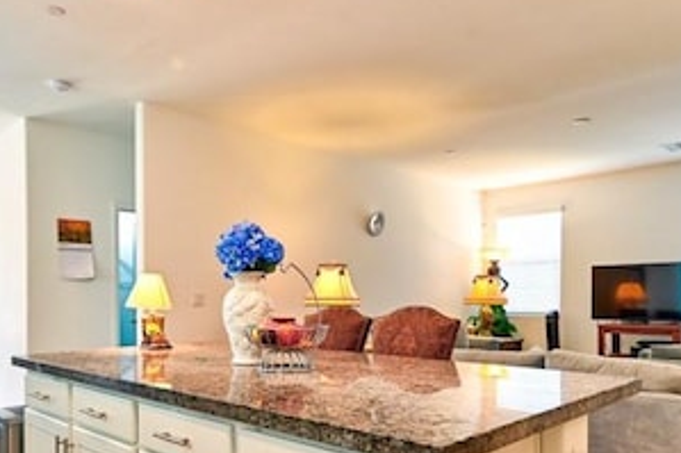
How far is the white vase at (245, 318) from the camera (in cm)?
233.0
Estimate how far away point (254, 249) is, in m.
2.325
